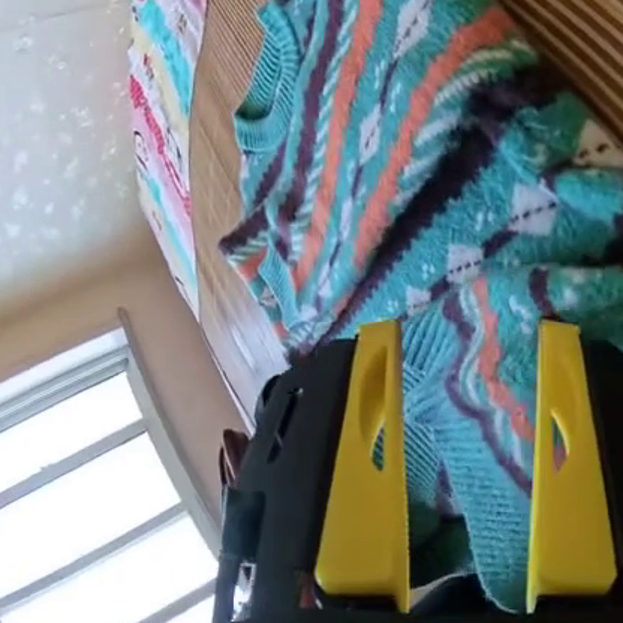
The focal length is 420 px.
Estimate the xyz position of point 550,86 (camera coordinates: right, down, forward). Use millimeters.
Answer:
(90, -97, 139)

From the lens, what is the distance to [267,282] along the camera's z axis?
49.8 centimetres

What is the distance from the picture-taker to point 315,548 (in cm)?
6.6

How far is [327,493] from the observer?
74 mm

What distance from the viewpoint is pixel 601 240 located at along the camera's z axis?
5.53 inches

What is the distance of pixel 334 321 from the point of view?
409 mm

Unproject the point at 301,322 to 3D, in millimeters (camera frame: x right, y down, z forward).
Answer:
(-10, 11, 433)

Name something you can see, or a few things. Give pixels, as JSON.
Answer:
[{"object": "sweater", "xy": [417, 157]}]

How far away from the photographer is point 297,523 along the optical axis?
0.070m

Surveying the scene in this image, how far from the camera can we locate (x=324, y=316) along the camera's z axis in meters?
0.392

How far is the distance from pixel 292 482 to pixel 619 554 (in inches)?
2.37

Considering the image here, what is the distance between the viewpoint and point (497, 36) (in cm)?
14.2
